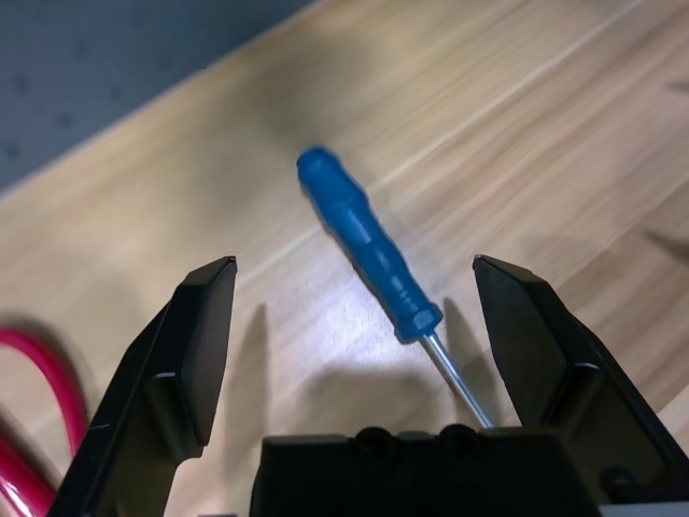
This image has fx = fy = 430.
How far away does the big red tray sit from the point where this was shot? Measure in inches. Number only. no big red tray in this image
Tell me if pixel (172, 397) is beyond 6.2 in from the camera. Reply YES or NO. NO
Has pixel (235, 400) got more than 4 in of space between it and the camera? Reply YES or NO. YES
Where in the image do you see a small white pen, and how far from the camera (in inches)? not found
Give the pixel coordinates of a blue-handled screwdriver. (369, 247)
